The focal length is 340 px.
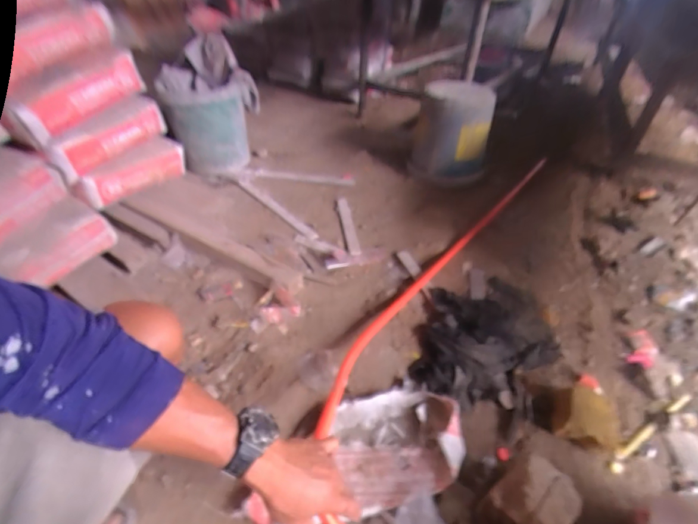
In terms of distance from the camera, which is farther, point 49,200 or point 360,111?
point 360,111

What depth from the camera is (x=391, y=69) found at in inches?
89.38

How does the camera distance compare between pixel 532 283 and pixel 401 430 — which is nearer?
pixel 401 430

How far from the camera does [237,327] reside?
0.911 metres

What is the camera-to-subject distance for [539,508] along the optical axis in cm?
50.7

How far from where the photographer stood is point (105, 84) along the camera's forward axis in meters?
0.951

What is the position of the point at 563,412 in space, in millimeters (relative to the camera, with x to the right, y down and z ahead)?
(425, 297, 676)

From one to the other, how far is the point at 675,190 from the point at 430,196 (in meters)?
0.903

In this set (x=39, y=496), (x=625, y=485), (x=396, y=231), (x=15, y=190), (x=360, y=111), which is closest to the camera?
(x=39, y=496)

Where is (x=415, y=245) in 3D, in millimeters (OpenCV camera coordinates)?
(229, -57, 1181)

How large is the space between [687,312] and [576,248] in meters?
0.336

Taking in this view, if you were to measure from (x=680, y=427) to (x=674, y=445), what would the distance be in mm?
49

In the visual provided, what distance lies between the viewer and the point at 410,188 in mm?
1432

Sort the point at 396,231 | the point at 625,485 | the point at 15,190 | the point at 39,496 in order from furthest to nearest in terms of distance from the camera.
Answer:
1. the point at 396,231
2. the point at 15,190
3. the point at 625,485
4. the point at 39,496

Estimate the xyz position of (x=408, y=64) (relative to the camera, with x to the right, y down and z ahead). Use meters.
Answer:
(0.396, -1.319, 2.284)

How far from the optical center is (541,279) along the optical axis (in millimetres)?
1034

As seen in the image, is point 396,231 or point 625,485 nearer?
point 625,485

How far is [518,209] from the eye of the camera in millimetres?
1309

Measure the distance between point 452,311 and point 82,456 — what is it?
29.94 inches

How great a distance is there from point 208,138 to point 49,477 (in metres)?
1.288

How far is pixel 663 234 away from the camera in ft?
3.881

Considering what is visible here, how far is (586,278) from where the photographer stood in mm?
1061

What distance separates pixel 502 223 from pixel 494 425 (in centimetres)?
77.4
